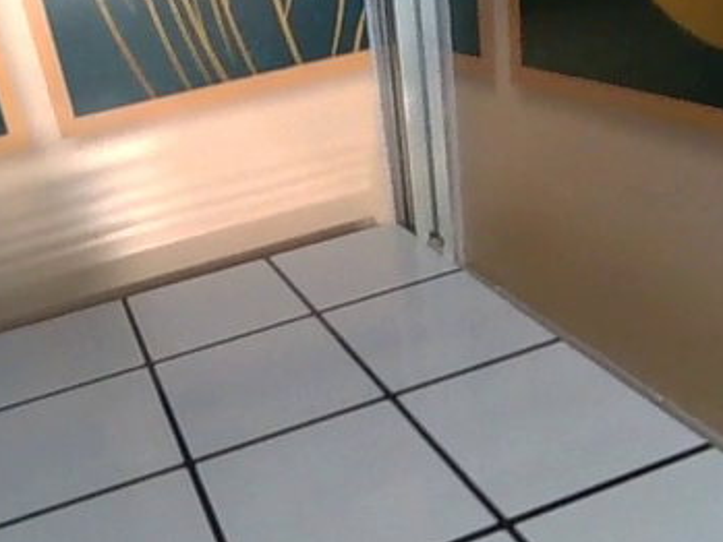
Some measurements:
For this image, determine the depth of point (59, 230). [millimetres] 535 millimetres
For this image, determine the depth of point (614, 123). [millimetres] 436 millimetres
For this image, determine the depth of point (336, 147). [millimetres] 599 millimetres
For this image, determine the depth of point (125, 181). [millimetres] 544 millimetres
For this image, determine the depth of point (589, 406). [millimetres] 368 millimetres
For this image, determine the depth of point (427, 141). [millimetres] 594 millimetres
